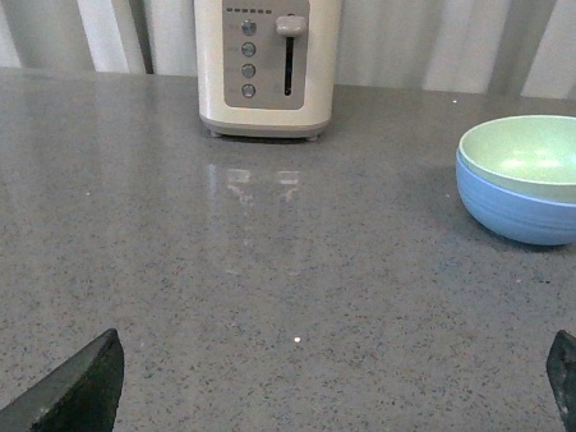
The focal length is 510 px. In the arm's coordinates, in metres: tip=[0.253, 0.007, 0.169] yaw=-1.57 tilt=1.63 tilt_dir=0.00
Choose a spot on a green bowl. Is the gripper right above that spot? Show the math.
Green bowl: at (552, 156)
Spot straight below the gripper: below the picture
Error right in the picture ≈ 0.240 m
Error up in the picture ≈ 0.362 m
Picture right, in the arm's axes = (cos(yaw), sin(yaw)) = (cos(-1.57), sin(-1.57)) = (0.001, -1.000)
Picture up, in the arm's axes = (-sin(yaw), cos(yaw)) = (1.000, 0.001)
Move = error right × picture right + error up × picture up = 0.240 × (0.001, -1.000) + 0.362 × (1.000, 0.001) = (0.362, -0.240) m
Goal = tip + move = (0.253, 0.007) + (0.362, -0.240) = (0.615, -0.233) m
Distance to move = √(0.362² + (-0.240)²) = 0.434 m
Lined up (within 0.02 m)? 0.434 ≥ 0.02, so no
